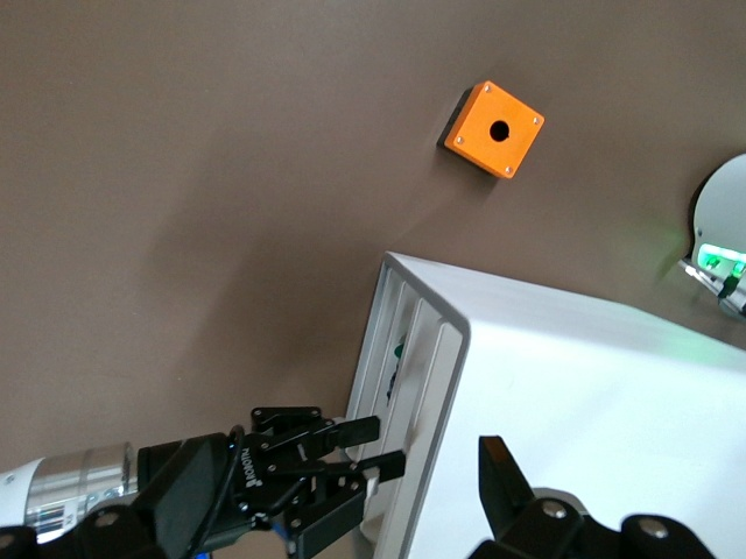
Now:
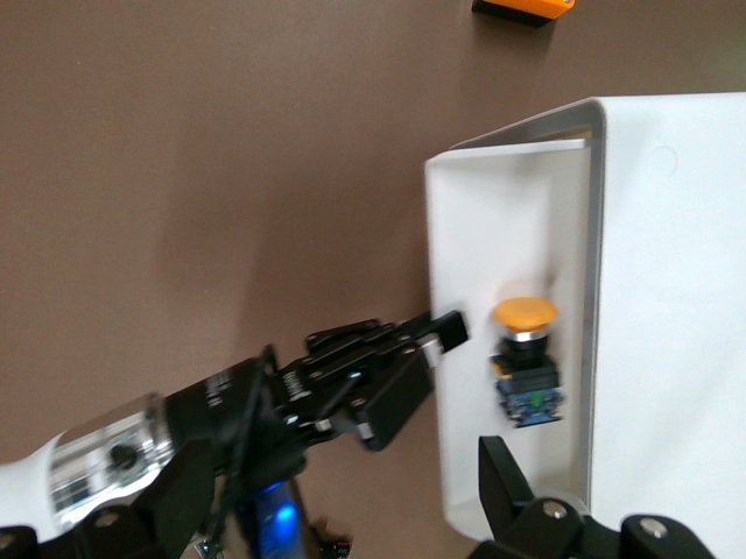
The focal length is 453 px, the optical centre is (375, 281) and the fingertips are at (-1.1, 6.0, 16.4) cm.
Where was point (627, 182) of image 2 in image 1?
[475, 381]
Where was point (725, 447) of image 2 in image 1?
out of view
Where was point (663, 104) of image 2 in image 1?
[516, 334]
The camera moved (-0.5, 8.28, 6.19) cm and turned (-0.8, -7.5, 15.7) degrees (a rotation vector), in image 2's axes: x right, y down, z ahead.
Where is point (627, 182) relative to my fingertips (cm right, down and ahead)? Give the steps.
Match in image 1: (475, 381)
Lens distortion: small
Without the rotation = (475, 381) rotated by (0.8, 7.5, -15.7) degrees = (562, 338)
Shift in y = 338 - 182 = 156 px
Pixels from centre = 338 - 281 = 57 px
Depth = (focal length * move down - pixels from centre * move ahead) / shift = (453 * 8.28 - 57 * 6.19) / 156 = (3750.84 - 352.83) / 156 = 3398.01 / 156 = 21.8 cm
Right of the camera ≈ 12.3 cm
Down from the camera ≈ -4.8 cm
From the fingertips = (right, down, depth) - fingertips = (12.3, -4.8, 21.8) - (-1.1, 6.0, 16.4) = (13.4, -10.8, 5.4) cm
Between the fingers? no
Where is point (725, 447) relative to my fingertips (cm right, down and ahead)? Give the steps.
Match in image 1: out of view, so can't triangulate
Depth by eye ≈ 25.5 cm
Right of the camera ≈ 20.0 cm
Down from the camera ≈ 9.5 cm
From the fingertips = (right, down, depth) - fingertips = (20.0, 9.5, 25.5) - (-1.1, 6.0, 16.4) = (21.1, 3.5, 9.1) cm
Between the fingers? no
